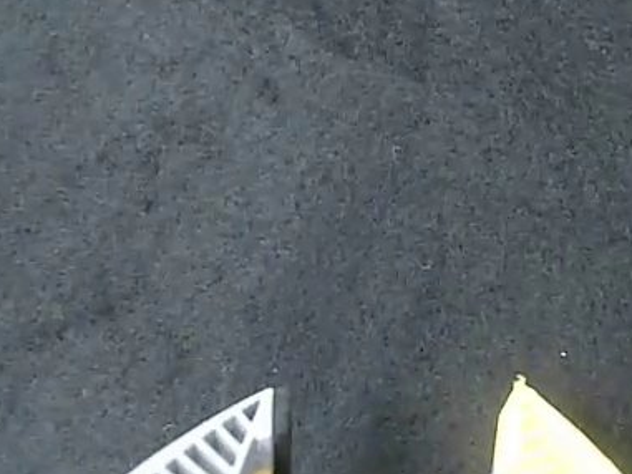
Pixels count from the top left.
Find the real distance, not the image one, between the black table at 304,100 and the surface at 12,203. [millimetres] 69 millimetres
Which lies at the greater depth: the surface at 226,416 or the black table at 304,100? the black table at 304,100
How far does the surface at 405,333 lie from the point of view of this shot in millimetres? 156 millimetres
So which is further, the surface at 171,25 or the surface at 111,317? the surface at 171,25
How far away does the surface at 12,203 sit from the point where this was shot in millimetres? 166 millimetres
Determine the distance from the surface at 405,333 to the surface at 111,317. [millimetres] 61 millimetres
